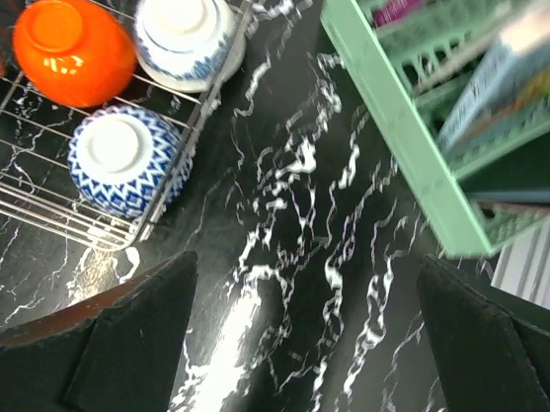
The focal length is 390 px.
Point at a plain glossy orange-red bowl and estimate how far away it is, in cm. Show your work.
Location: (74, 50)
Edge pixels: (36, 87), (110, 13)
Span in the image = sqrt((110 - 36)**2 + (87 - 13)**2) = 105 px
Physical span ~ 10.3 cm
Depth = focal length * physical span / span in the image = 390 * 10.3 / 105 = 38.3 cm
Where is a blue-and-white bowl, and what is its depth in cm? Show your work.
Location: (122, 148)
Edge pixels: (93, 204), (142, 108)
Span in the image = sqrt((142 - 93)**2 + (204 - 108)**2) = 108 px
Physical span ~ 10.4 cm
Depth = focal length * physical span / span in the image = 390 * 10.4 / 108 = 37.6 cm
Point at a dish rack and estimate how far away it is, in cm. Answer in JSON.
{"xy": [33, 191], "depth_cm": 41.5}
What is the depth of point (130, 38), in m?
0.41
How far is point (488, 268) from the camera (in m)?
0.46
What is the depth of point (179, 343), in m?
0.13
